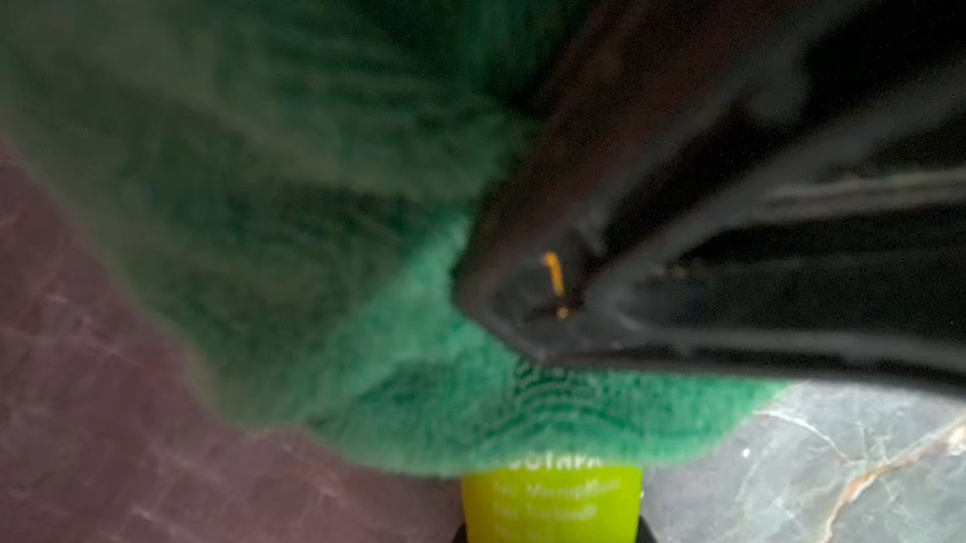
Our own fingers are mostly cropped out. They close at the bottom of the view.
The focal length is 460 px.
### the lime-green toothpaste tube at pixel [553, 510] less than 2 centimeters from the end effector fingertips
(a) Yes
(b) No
(b) No

